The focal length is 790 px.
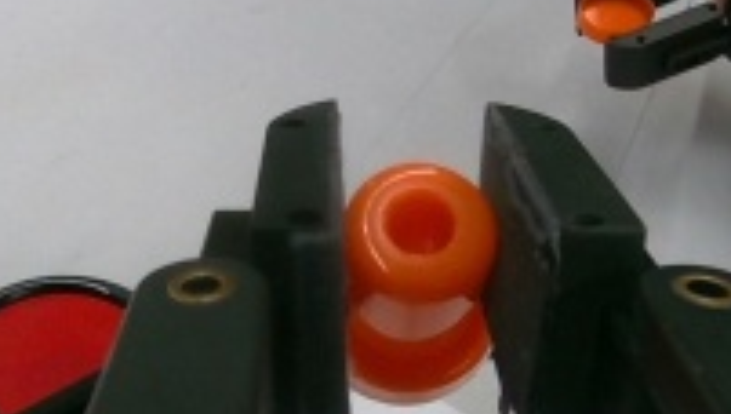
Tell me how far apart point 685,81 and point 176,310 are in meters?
0.384

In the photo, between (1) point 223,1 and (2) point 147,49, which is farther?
(1) point 223,1

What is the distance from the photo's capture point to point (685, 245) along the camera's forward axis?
316 millimetres

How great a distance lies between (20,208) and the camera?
0.848ft

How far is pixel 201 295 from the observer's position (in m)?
0.074

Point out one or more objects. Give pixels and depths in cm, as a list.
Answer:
- orange stamp (416,270): 9.4 cm

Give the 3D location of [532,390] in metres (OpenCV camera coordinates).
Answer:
(0.018, 0.020, 0.083)

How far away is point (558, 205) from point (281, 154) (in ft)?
0.105

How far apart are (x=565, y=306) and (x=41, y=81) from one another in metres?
0.272

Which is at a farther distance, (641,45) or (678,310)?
(641,45)

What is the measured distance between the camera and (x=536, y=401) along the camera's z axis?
83mm

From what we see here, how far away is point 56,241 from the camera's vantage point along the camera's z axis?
0.828 feet

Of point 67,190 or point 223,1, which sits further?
point 223,1

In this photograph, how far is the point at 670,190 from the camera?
1.108ft

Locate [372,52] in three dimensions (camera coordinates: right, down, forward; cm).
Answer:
(0.3, -7.0, 36.1)

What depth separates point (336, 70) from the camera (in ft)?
1.135

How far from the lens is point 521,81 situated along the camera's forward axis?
1.217ft

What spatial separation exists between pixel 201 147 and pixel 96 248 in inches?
2.43
